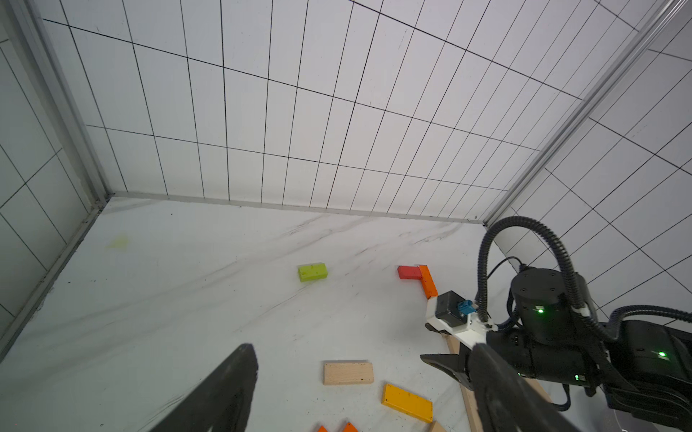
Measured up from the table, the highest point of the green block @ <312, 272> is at 0.6 inches.
